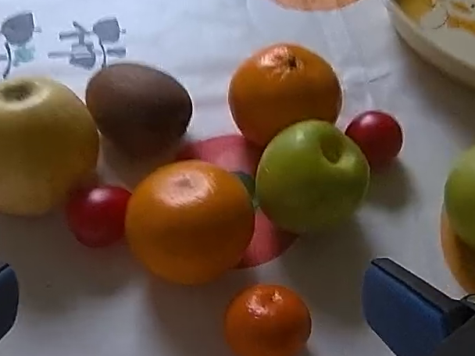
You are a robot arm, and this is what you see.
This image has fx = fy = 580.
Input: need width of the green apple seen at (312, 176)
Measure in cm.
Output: 5.1 cm
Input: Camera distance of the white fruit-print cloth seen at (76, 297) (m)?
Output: 0.266 m
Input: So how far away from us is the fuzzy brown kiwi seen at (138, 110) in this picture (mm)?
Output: 306 mm
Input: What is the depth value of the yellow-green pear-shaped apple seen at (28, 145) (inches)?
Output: 10.5 in
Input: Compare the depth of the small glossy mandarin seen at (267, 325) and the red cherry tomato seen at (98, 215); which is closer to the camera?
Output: the small glossy mandarin
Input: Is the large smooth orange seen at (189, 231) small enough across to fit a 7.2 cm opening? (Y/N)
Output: Y
